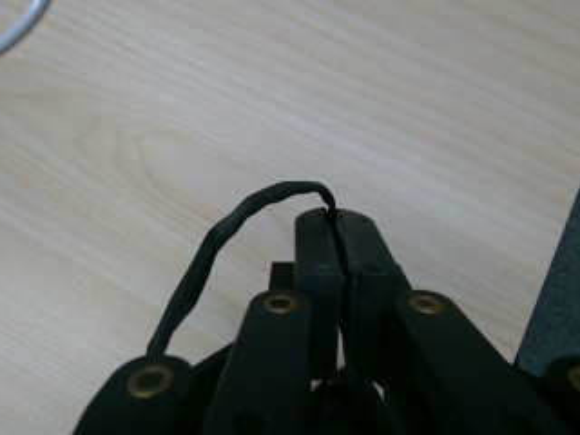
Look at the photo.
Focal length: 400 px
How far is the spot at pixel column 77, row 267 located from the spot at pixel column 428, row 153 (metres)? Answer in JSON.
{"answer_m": 0.186}
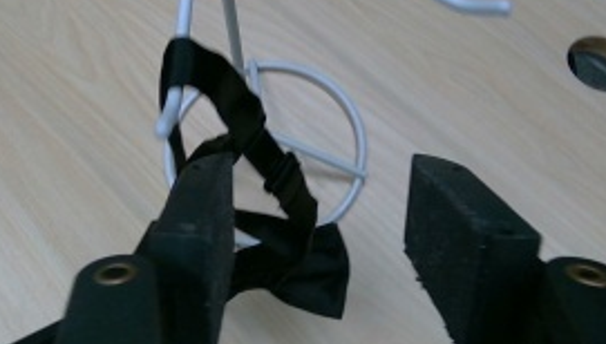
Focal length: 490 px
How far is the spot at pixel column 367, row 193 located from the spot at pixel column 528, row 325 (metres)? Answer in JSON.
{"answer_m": 0.246}
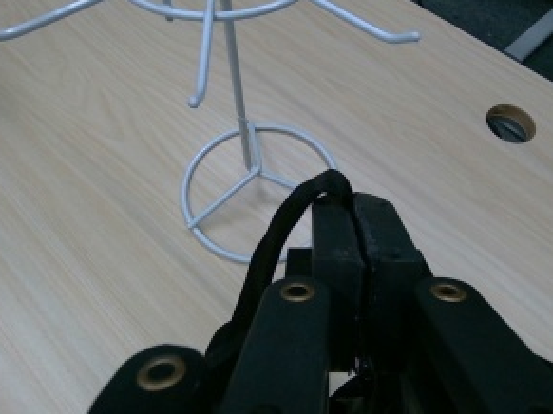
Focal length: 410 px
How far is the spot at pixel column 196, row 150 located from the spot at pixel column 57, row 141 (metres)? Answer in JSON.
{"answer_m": 0.127}
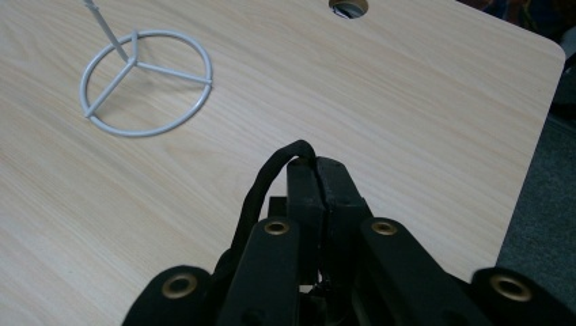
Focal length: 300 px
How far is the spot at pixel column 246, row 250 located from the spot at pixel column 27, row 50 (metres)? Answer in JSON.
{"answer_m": 0.410}
